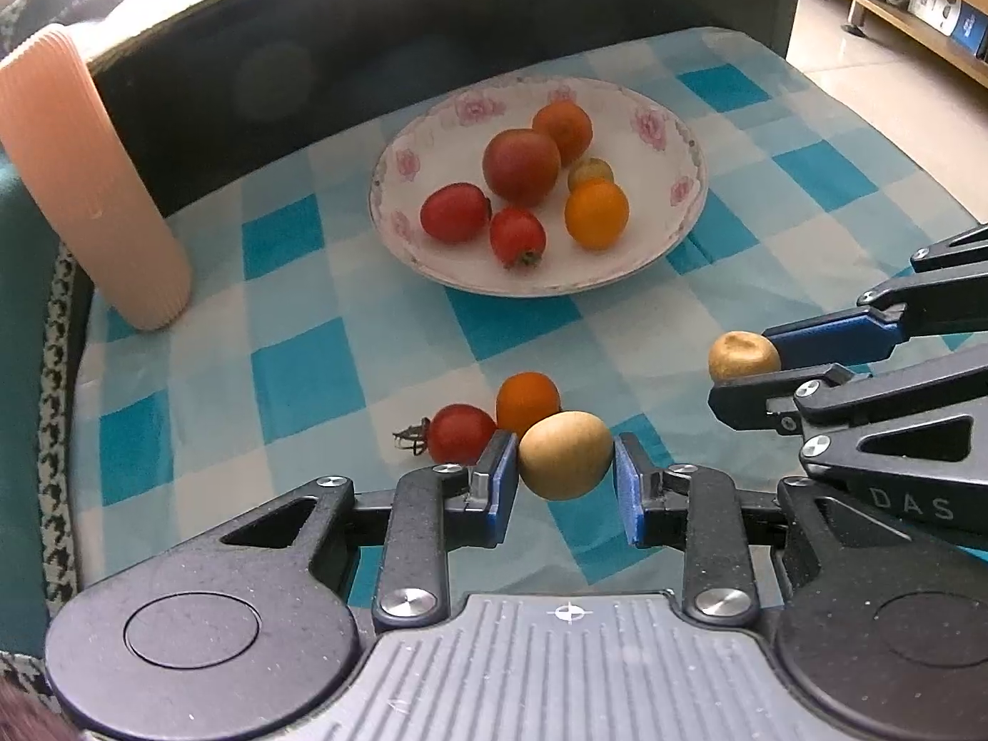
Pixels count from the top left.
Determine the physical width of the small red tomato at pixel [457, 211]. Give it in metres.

around 0.034 metres

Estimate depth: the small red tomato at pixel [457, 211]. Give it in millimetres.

around 258 millimetres

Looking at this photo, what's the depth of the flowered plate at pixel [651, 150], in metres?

around 0.300 metres

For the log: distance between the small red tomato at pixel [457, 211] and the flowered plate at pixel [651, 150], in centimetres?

around 12.1 centimetres

